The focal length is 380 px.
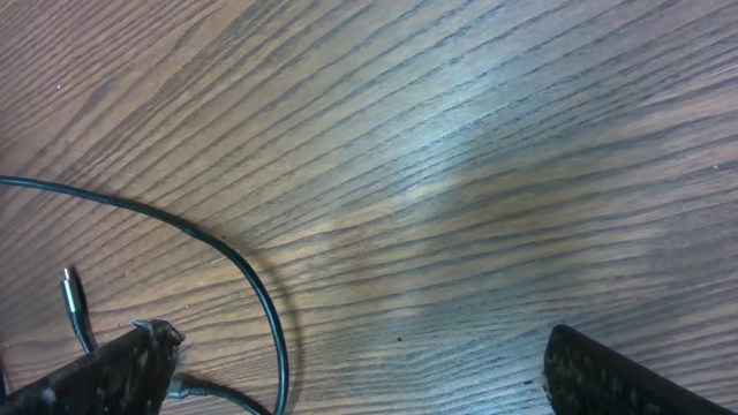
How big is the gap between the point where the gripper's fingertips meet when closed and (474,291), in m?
0.086

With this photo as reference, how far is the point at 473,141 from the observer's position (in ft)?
0.521

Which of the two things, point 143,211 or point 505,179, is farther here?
point 143,211

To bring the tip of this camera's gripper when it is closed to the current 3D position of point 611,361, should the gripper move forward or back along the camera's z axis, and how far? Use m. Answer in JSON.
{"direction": "back", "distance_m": 0.022}

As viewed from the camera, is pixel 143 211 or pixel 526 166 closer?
pixel 526 166

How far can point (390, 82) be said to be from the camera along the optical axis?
0.166 meters

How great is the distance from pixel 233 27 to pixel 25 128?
16.6 cm

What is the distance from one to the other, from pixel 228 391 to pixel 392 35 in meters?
0.209

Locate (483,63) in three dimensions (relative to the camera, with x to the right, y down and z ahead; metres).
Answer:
(0.049, -0.059, 0.154)

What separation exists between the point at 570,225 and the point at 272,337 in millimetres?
155

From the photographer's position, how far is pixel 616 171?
0.144 metres

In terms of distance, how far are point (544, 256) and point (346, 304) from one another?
3.69 inches

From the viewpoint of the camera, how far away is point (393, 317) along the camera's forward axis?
17.8cm

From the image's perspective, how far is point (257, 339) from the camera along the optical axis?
20.4 centimetres

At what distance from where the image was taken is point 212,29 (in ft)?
0.625

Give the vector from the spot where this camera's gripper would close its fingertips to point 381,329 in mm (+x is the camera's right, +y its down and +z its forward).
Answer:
(8, 25, 86)

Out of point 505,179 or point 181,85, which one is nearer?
point 505,179

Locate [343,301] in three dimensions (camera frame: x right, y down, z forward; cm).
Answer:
(-1.1, 4.7, 18.6)

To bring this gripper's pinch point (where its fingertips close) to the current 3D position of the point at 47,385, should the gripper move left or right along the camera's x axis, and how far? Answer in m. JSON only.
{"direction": "left", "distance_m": 0.053}

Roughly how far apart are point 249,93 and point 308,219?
7.0cm

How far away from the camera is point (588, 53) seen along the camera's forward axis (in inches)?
5.61

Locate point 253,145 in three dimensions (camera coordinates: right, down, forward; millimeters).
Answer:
(-57, -31, 191)

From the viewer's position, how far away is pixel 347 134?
0.575 feet

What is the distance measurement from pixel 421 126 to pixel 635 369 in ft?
0.389

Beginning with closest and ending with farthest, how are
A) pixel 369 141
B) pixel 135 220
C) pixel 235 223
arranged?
pixel 369 141 < pixel 235 223 < pixel 135 220

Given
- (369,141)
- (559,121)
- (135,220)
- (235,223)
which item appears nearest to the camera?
(559,121)

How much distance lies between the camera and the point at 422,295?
173 millimetres
